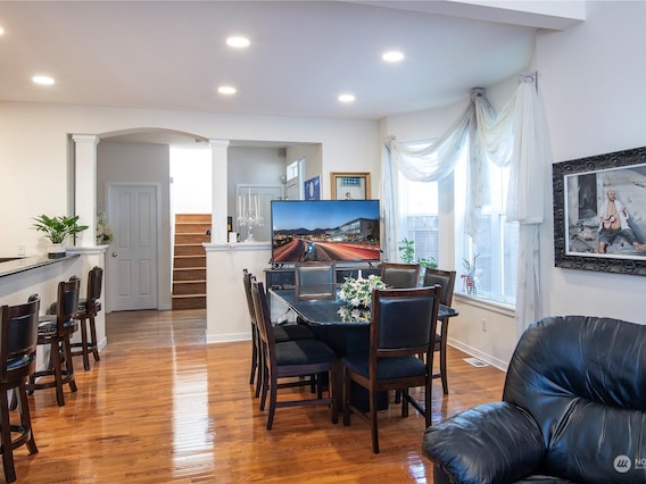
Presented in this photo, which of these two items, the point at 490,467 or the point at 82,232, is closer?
the point at 490,467

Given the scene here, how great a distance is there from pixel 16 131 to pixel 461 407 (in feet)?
17.8

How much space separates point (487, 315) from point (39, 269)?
14.2ft

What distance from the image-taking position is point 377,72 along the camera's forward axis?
413cm

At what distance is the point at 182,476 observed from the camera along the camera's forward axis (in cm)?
255

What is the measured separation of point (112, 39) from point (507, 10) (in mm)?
2784

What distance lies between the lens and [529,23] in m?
2.91

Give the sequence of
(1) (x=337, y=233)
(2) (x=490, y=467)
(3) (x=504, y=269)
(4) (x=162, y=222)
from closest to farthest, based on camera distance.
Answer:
(2) (x=490, y=467) → (3) (x=504, y=269) → (1) (x=337, y=233) → (4) (x=162, y=222)

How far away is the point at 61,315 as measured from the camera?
3.67m

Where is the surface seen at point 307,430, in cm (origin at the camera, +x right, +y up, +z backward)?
(-11, -130, -310)

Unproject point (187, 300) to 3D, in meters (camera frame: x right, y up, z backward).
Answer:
(-2.42, -1.05, -8.06)

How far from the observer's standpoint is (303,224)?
546cm

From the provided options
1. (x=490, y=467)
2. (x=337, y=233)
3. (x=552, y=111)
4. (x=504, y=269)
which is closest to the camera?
(x=490, y=467)

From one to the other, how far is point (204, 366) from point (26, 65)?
125 inches

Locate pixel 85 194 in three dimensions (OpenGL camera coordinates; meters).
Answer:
(-2.77, 0.55, -5.31)

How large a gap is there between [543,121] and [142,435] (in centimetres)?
357

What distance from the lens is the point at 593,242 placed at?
280 centimetres

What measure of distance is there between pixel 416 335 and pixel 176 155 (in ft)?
28.4

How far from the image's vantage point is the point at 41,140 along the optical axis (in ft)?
16.9

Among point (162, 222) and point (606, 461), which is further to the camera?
point (162, 222)

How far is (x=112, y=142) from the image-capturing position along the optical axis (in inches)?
304

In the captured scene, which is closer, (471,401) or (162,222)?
(471,401)

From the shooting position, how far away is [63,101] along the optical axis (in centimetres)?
507
